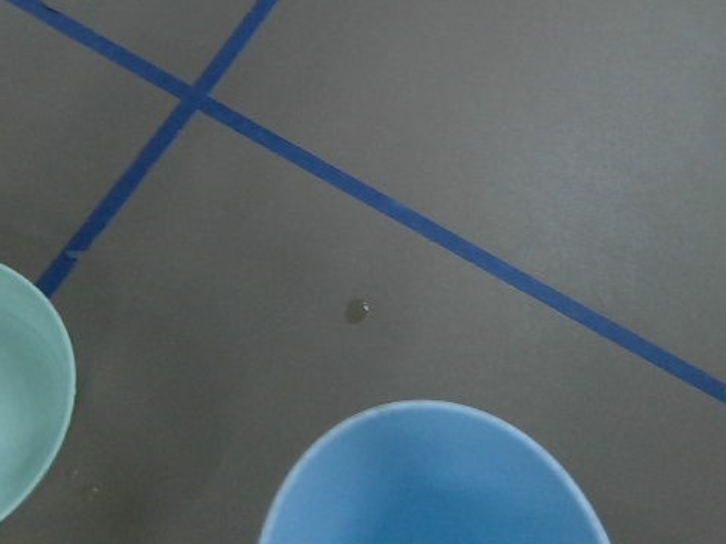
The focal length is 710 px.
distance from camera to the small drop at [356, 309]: 35.7 centimeters
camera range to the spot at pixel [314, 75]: 39.3 centimeters
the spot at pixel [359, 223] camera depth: 37.1 centimeters
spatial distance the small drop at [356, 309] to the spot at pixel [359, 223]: 4.6 centimeters
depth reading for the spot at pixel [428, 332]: 35.8 centimeters
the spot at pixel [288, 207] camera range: 36.8 centimeters
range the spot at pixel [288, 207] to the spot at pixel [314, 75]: 8.2 centimeters
